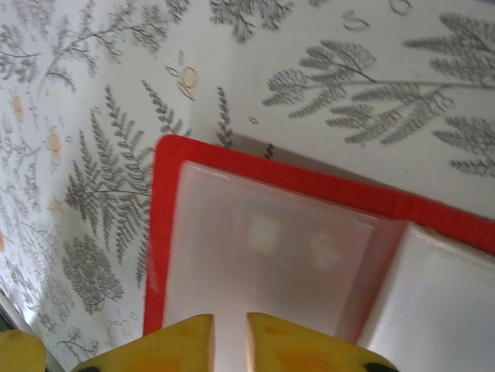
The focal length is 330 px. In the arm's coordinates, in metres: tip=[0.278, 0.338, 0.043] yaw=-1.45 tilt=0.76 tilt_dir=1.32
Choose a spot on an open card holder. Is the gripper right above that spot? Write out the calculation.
Open card holder: at (292, 246)
Where the gripper would land: (259, 310)
Offset right in the picture ≈ 0.011 m
Offset up in the picture ≈ 0.023 m
Picture right, in the arm's axes = (cos(yaw), sin(yaw)) = (cos(-1.45), sin(-1.45)) = (0.121, -0.993)
Picture up, in the arm's axes = (-sin(yaw), cos(yaw)) = (0.993, 0.121)
Move = offset right · picture right + offset up · picture up = 0.011 · (0.121, -0.993) + 0.023 · (0.993, 0.121) = (0.024, -0.008) m
Target = tip + move = (0.278, 0.338) + (0.024, -0.008) = (0.302, 0.330) m
Length of the move = √(0.024² + (-0.008)²) = 0.025 m
Lined up (within 0.02 m)? 0.025 ≥ 0.02, so no
